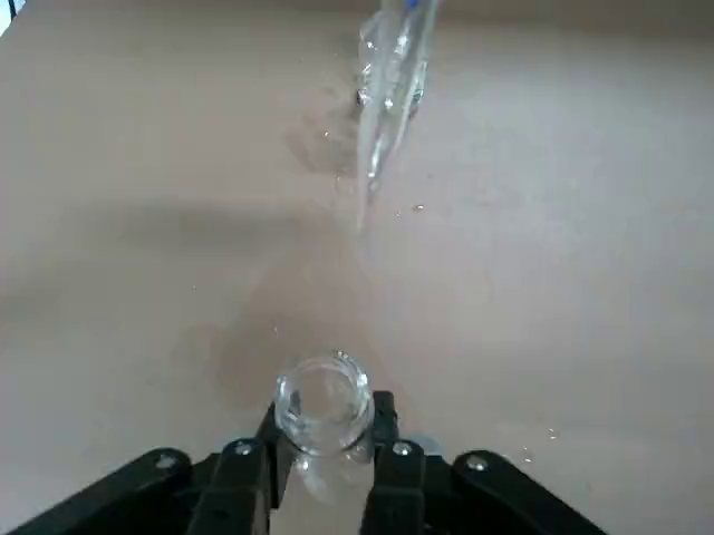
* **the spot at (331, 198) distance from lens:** 34.4cm.
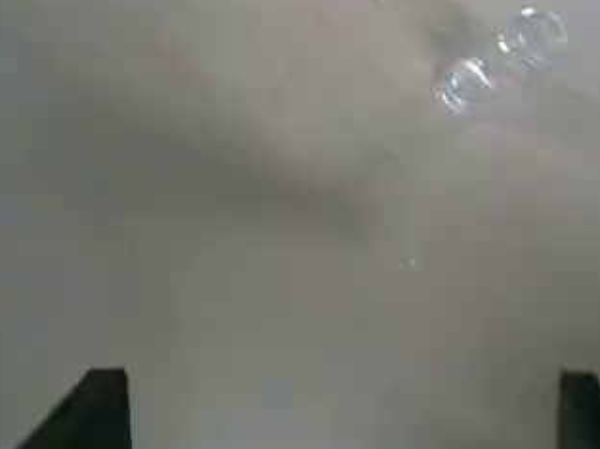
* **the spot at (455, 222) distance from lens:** 32.8cm.
